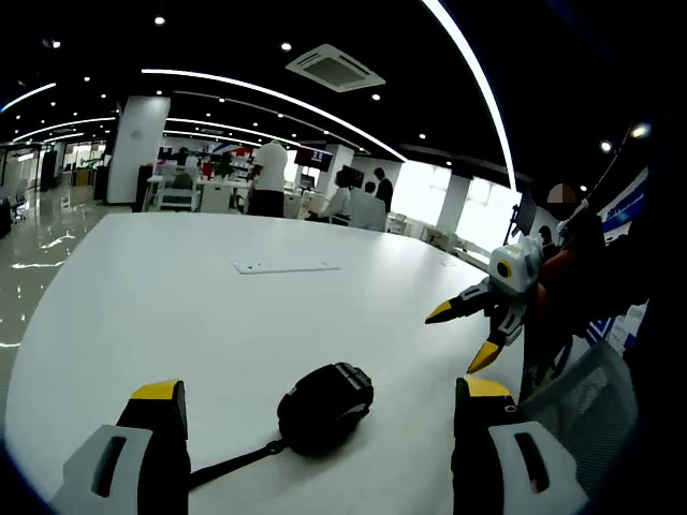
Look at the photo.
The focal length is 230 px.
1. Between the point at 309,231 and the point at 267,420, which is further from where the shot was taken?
The point at 309,231 is deeper.
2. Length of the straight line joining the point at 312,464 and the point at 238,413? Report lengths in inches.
Close to 3.5 in.
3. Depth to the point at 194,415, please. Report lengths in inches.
6.3 in or so.
